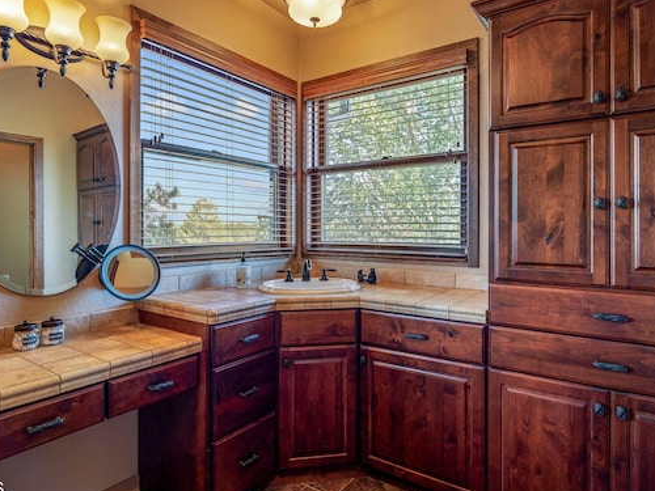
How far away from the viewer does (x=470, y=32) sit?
2384 mm

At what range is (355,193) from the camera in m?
2.88

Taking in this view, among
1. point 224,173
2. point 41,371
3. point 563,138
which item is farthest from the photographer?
point 224,173

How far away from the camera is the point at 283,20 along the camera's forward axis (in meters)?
2.92

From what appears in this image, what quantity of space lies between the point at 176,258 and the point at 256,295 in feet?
1.62

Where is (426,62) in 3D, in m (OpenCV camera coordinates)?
(0.61, -1.12, 2.52)

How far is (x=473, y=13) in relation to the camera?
2.38 meters

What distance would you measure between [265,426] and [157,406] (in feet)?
1.71

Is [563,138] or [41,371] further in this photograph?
[563,138]

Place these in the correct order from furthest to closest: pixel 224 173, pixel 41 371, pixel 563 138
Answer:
pixel 224 173
pixel 563 138
pixel 41 371

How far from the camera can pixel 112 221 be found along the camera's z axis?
6.59ft

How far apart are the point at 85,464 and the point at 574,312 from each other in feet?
7.26

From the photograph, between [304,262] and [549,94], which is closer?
[549,94]

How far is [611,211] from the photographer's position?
1.59m

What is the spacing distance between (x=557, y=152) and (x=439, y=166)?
911 millimetres

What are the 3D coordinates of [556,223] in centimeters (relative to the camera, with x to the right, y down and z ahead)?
(93, -9, 170)

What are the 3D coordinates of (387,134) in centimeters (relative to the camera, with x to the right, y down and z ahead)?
(39, -74, 273)

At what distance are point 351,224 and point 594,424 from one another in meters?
1.75

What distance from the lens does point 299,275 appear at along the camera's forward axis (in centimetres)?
304

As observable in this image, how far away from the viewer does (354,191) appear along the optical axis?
289cm

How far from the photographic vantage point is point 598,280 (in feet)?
5.30

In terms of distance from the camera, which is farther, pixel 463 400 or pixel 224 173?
pixel 224 173

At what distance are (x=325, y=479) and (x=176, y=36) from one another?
8.16ft
